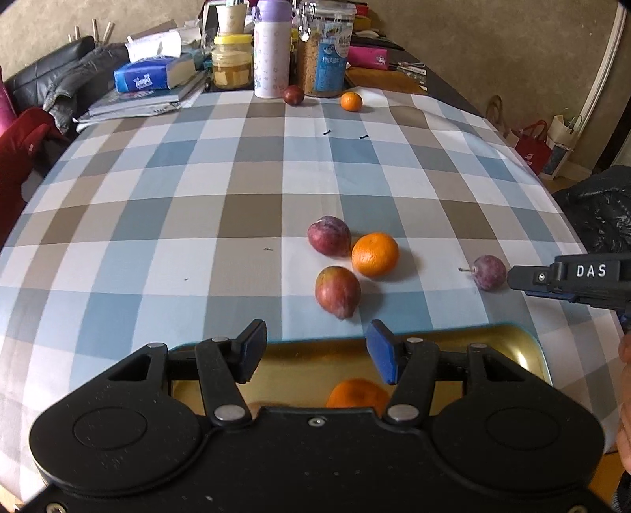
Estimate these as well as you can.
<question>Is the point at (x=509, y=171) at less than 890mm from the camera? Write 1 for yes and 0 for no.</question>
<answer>1</answer>
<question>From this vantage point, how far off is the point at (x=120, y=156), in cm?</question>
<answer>34.9cm</answer>
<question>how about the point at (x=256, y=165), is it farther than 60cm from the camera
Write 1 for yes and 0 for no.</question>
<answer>0</answer>
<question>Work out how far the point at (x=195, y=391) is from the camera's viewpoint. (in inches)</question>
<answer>7.0in</answer>
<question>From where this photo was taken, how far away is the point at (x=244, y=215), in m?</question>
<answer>0.292m</answer>
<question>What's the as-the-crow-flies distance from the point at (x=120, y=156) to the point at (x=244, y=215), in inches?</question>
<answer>9.9in</answer>
